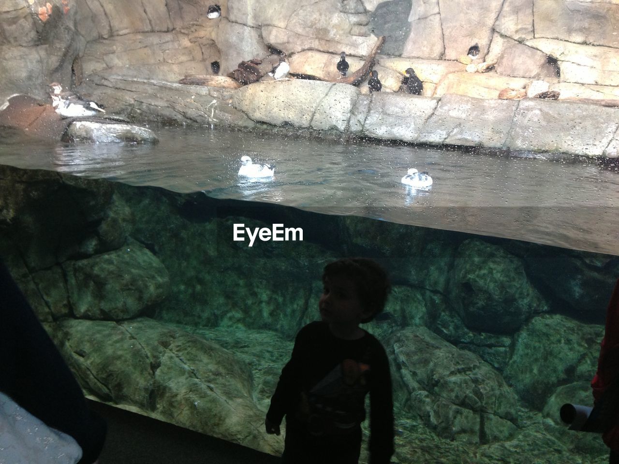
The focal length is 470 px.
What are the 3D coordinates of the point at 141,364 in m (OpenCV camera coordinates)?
(-1.02, 0.81, 2.88)

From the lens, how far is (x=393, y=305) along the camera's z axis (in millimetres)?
2418

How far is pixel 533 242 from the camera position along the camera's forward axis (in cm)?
280

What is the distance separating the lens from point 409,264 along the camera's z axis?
2.53 metres

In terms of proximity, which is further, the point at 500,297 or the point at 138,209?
the point at 138,209

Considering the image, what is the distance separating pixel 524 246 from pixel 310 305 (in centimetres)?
127

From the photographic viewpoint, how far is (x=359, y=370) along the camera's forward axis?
5.48 feet

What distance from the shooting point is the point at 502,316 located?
2.70 metres

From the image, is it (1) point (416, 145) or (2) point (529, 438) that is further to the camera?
(1) point (416, 145)

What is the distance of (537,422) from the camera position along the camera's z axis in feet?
8.19

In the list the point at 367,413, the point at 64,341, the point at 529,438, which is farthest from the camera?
the point at 64,341

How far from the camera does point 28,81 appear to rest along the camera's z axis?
33.6 feet

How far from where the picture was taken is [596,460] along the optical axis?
2391 mm

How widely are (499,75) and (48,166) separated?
1123 centimetres

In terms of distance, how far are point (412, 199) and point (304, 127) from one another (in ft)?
18.8

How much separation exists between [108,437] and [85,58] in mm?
11785

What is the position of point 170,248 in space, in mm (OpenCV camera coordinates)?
(-890, 107, 3041)

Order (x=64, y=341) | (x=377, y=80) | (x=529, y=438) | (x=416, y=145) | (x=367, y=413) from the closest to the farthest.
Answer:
(x=367, y=413) → (x=529, y=438) → (x=64, y=341) → (x=416, y=145) → (x=377, y=80)

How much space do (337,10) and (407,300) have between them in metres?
13.0

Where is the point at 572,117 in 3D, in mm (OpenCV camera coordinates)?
(4874, -2121, 8781)

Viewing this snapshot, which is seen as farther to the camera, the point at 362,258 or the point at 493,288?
the point at 493,288

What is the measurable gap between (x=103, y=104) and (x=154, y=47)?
4219mm

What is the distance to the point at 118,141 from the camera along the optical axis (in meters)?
6.68
